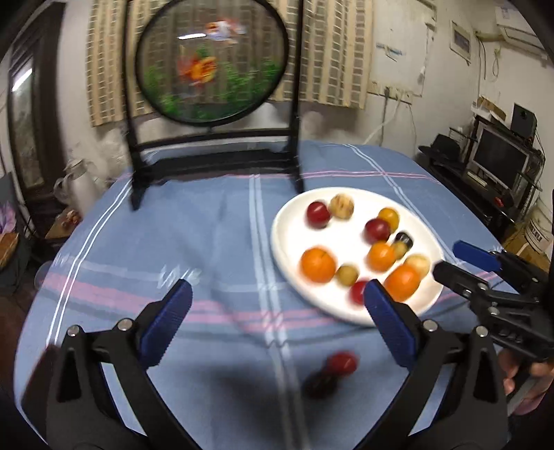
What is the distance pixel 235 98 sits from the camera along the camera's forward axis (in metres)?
0.352

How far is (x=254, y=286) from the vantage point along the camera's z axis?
0.243m

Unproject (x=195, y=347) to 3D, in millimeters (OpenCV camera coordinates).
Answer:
(-82, 129, 176)

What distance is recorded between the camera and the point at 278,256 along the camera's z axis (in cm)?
23.7

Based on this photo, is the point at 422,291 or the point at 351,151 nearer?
the point at 422,291

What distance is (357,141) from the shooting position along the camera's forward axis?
1.100 meters

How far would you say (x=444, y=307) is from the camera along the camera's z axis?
0.668 feet

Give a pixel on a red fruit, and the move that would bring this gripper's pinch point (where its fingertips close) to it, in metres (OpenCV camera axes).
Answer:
(342, 362), offset (0.058, 0.092, 0.021)

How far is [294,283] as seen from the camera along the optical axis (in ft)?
0.693

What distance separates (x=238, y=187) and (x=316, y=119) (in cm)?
81.2

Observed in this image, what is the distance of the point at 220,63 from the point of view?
0.302 m

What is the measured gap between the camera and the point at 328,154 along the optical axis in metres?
0.546

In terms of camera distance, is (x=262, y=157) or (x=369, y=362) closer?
(x=369, y=362)

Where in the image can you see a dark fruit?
(320, 384)

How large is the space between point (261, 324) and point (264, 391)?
74 millimetres

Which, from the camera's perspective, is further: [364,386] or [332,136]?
[332,136]

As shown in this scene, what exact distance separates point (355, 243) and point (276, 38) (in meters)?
0.389

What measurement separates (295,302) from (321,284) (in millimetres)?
37

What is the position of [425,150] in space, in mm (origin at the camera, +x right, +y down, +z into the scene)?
(909, -427, 1022)
